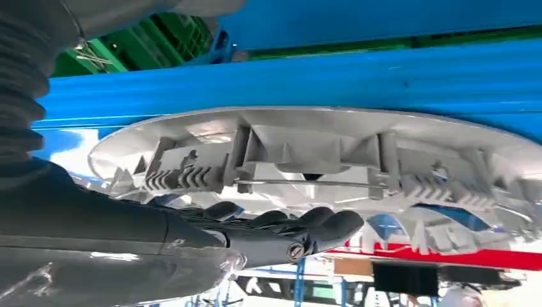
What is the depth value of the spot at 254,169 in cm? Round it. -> 17 cm
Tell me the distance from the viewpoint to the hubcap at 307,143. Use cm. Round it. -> 17 cm
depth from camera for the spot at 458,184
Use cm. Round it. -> 17 cm
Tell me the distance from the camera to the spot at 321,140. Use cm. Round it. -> 17 cm
